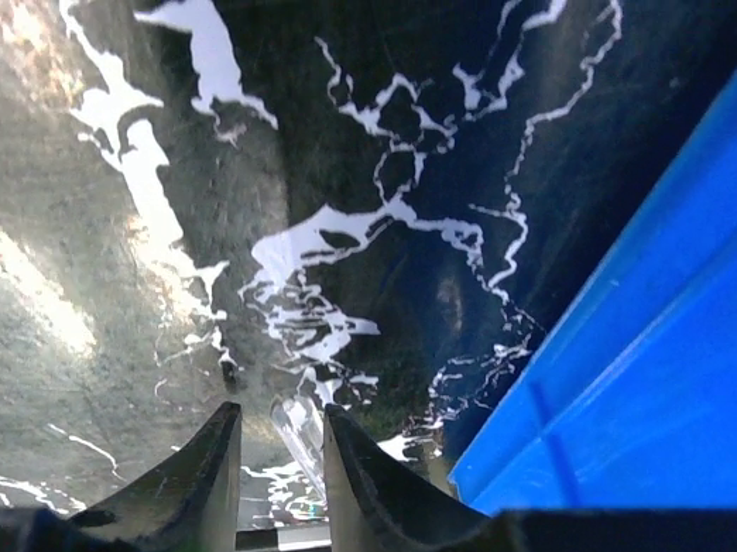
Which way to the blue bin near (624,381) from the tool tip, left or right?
Right
